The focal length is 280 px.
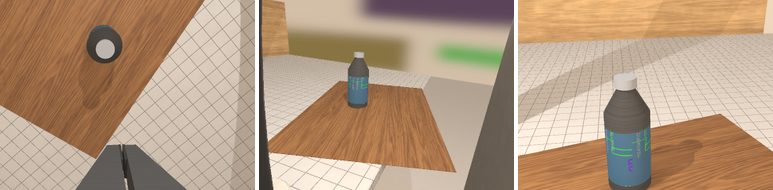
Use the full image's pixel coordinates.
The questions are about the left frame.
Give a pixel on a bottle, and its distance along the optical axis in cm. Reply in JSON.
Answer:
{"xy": [104, 44], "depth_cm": 43.3}

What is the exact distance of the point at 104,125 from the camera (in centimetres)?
64.8

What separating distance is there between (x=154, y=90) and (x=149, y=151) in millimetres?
149

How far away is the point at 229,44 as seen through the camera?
62.5 cm

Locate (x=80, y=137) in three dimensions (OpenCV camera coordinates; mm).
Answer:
(-108, 99, 651)

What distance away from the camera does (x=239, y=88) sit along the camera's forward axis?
0.66m

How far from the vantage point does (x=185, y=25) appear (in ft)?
1.98

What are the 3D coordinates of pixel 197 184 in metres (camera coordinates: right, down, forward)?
(0.167, 0.216, 0.717)

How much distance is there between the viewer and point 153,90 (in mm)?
637

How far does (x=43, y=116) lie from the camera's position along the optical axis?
0.63m

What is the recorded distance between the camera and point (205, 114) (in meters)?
0.67

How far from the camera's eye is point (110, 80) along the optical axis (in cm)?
61.9
